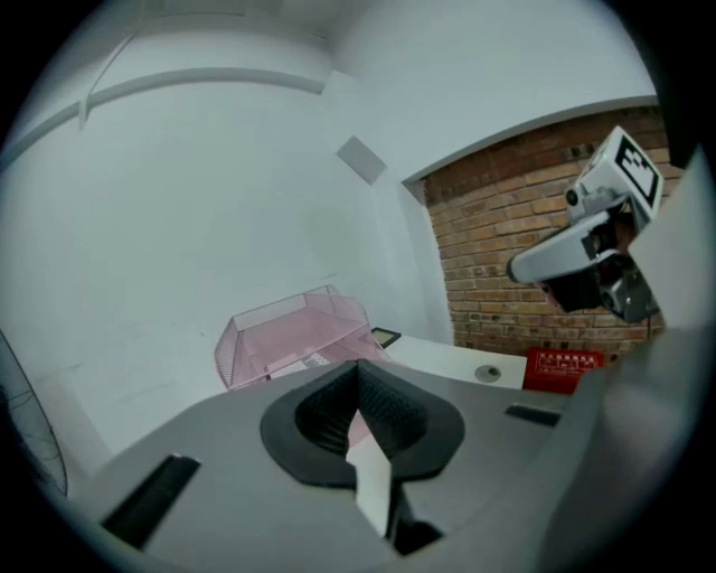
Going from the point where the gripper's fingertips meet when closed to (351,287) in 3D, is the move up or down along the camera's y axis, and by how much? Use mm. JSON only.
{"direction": "up", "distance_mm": 38}

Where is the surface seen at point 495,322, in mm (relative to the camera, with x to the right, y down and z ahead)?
(652, 187, 653)

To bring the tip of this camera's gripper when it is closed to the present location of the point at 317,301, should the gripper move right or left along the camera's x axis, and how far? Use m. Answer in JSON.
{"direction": "left", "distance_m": 0.113}

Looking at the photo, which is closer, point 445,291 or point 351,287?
point 351,287

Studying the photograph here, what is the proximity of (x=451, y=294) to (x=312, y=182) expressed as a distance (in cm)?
83.7

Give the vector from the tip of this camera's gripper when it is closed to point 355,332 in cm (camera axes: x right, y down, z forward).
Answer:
(-1.0, 2.7, 15.5)

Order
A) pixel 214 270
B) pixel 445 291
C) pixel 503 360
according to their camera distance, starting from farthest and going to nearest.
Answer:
1. pixel 445 291
2. pixel 214 270
3. pixel 503 360

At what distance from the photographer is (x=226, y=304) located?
42.3cm

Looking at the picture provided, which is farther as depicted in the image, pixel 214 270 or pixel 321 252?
pixel 321 252

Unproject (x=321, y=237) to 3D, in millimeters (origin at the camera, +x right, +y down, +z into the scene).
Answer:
(-133, -174, 623)

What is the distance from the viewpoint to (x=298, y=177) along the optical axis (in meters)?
0.570

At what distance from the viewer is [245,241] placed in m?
0.463

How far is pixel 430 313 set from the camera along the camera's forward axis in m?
0.759

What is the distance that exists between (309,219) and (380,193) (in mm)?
380

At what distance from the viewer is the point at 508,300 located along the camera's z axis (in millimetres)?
589

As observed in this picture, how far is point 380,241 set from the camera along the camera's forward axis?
80.1 cm

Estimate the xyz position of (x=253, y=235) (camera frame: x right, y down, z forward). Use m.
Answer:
(-0.327, -0.152, 0.477)

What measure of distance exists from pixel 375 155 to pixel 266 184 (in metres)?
0.465

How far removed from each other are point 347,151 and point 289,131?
0.883 feet

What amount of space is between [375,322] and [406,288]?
222 millimetres

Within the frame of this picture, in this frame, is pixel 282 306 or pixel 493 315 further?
pixel 493 315

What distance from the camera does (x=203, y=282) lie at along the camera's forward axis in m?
0.385

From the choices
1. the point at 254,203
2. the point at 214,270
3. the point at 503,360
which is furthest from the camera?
the point at 254,203

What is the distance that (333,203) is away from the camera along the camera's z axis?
2.169ft

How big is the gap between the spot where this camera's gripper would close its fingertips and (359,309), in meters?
0.175

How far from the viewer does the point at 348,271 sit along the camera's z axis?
2.253 ft

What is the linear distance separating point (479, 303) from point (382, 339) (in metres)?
0.504
